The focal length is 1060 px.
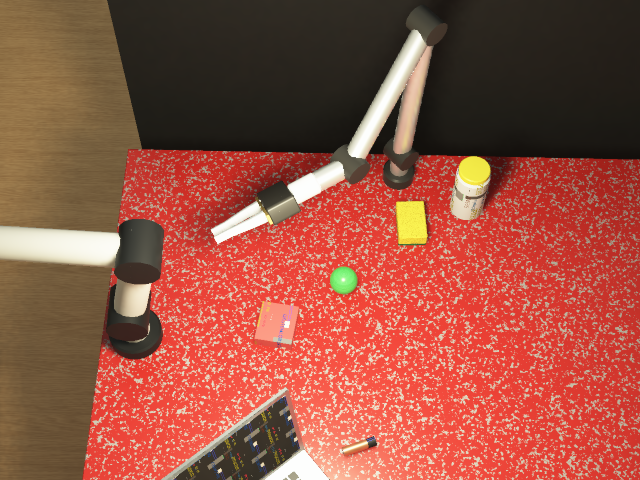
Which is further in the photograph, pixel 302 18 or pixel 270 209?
pixel 302 18

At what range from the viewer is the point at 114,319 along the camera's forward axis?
198.0 cm

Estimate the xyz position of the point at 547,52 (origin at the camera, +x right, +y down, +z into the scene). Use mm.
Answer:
(485, -399, 2260)

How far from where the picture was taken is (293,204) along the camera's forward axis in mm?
1920

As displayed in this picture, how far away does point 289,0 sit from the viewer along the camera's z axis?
2.141m

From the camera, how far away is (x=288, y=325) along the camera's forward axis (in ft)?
6.904

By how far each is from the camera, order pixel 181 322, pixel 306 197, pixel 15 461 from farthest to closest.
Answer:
1. pixel 15 461
2. pixel 181 322
3. pixel 306 197

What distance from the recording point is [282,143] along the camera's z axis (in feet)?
8.405

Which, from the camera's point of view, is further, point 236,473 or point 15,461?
point 15,461

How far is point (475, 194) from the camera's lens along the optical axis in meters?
2.174

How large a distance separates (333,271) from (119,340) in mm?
447

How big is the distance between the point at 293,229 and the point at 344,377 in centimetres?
35.5

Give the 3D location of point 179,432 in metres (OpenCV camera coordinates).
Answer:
(-0.267, 0.366, 2.018)

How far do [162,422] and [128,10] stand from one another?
838mm

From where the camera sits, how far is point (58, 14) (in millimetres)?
3579

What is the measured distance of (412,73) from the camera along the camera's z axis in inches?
76.59

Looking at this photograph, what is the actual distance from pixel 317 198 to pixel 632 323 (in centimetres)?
70.3
